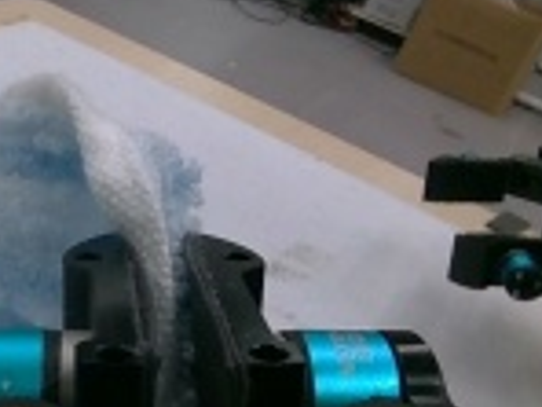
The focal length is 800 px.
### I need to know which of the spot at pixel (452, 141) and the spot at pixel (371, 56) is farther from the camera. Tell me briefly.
Farther: the spot at pixel (371, 56)

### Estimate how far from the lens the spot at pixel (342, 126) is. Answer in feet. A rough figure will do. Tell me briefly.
Roughly 9 ft from the viewpoint.

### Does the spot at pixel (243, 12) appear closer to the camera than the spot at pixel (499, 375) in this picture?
nope

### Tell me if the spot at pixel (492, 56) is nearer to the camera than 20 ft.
yep

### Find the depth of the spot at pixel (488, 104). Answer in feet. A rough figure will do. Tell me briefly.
Roughly 11 ft from the viewpoint.

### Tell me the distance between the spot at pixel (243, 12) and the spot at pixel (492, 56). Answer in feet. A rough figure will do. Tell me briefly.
approx 3 ft

